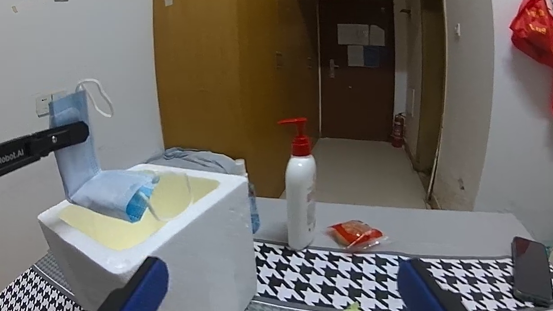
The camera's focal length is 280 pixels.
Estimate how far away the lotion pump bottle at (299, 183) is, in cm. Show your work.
Real span: about 4.5 cm
Edge pixels: (285, 184), (315, 182)
Span in pixels = sqrt((315 - 285)^2 + (184 - 182)^2) = 30 px
Depth = focal length * real span / span in pixels = 280 * 4.5 / 30 = 42.0 cm
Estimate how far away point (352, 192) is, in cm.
234.1
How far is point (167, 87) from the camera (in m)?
1.53
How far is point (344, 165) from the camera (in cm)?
294.0
